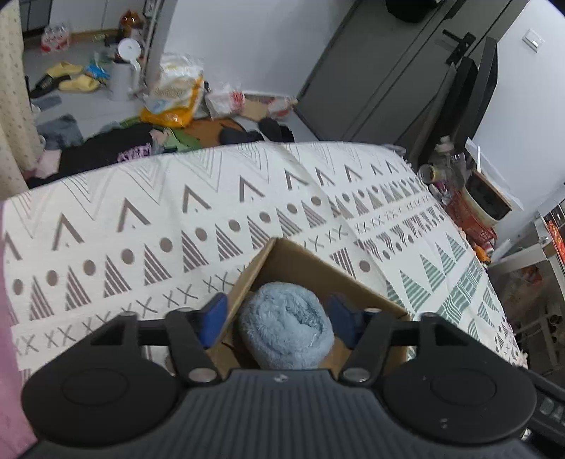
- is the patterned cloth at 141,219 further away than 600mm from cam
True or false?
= false
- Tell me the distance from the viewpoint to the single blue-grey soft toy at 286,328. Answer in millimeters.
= 200
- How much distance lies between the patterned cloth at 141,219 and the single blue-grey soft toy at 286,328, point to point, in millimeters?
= 201
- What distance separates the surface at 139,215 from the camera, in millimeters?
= 273
